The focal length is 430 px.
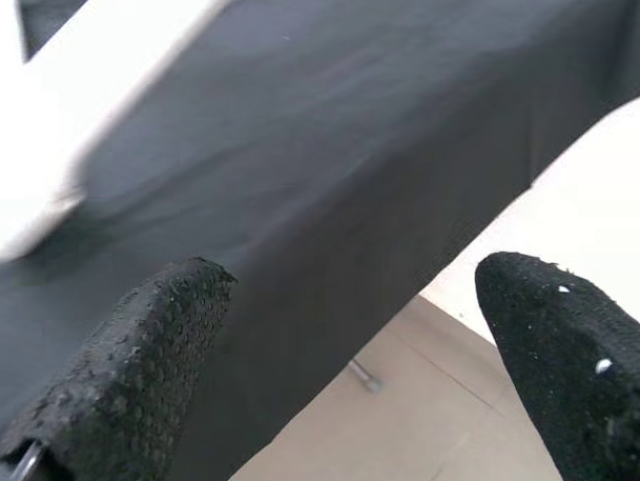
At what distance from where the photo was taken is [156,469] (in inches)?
2.61

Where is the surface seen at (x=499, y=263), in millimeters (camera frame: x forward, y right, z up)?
(94, 39, -5)

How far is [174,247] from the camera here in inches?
7.56

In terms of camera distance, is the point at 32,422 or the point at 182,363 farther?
the point at 182,363

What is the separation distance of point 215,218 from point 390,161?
94mm

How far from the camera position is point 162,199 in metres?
0.20

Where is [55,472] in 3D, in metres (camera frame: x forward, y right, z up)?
(0.051, -0.031, -0.027)

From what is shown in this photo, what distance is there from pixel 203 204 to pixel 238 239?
26 millimetres

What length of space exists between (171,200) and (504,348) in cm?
16.4

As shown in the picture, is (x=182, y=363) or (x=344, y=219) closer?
(x=182, y=363)

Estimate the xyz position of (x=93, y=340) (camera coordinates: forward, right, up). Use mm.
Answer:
(65, -35, -15)

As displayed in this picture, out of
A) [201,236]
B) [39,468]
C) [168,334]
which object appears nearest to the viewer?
[39,468]

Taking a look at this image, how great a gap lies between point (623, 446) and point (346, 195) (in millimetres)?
165

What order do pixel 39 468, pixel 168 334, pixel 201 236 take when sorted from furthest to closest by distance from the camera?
pixel 201 236 → pixel 168 334 → pixel 39 468

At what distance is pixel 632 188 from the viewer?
529 millimetres

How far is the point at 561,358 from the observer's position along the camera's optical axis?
7.0 cm

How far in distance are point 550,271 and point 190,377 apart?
0.234ft

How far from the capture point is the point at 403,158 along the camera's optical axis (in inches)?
9.01

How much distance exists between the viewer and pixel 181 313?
0.08 m

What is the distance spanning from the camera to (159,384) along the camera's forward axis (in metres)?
0.07

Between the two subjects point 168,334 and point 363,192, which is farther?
point 363,192

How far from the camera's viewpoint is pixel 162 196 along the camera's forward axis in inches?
8.00
